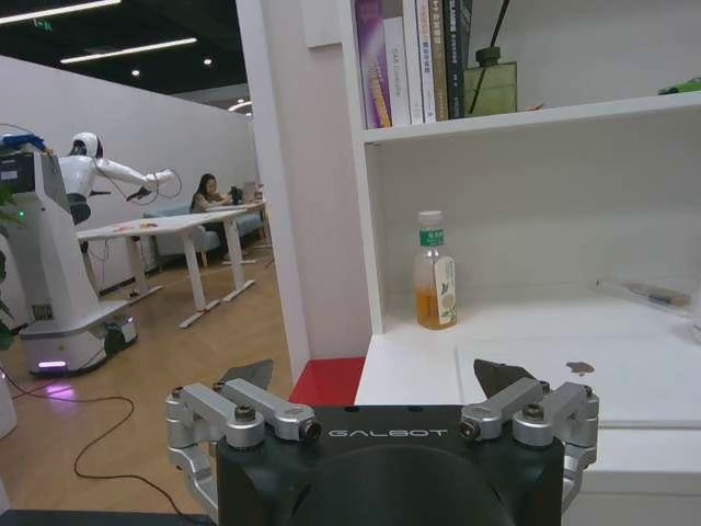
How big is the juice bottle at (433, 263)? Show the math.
Physical size ≈ 20.3 cm
Edge pixels: (430, 210), (437, 328)
Apparent size = sqrt((437 - 430)^2 + (328 - 210)^2) = 118 px
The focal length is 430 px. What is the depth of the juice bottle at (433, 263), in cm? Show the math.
Depth = focal length * physical size / apparent size = 430 * 20.3 / 118 = 74.0 cm
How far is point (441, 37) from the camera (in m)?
0.67
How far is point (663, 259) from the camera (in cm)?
87.8
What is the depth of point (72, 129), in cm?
406.9
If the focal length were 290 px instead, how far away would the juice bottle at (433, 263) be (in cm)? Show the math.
Depth = focal length * physical size / apparent size = 290 * 20.3 / 118 = 49.9 cm
